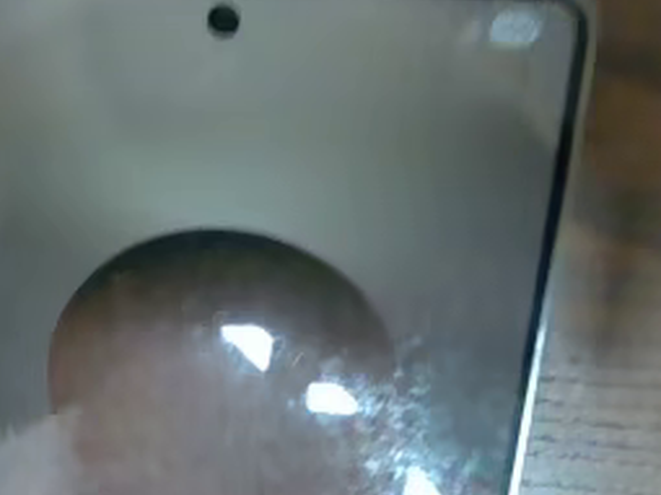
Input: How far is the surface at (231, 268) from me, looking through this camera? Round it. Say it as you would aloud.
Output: ten centimetres
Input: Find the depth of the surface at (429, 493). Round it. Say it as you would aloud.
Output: twelve centimetres
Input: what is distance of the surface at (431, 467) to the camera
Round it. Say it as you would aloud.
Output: eleven centimetres
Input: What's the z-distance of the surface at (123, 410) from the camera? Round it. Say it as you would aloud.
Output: eleven centimetres
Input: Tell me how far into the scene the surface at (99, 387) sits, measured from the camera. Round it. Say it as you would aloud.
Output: eleven centimetres
